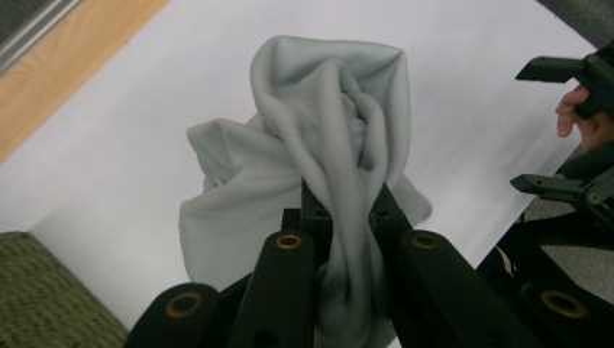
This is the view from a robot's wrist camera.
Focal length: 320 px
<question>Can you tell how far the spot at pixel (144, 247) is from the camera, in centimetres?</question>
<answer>Roughly 36.4 cm</answer>
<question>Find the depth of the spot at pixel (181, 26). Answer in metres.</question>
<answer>Roughly 0.386 m</answer>
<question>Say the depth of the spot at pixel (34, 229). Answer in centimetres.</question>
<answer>Roughly 36.3 cm</answer>
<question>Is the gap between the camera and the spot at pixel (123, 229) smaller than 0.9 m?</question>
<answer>Yes</answer>
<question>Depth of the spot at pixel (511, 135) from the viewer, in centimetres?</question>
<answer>Roughly 38.3 cm</answer>
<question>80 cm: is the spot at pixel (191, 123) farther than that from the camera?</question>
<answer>No</answer>
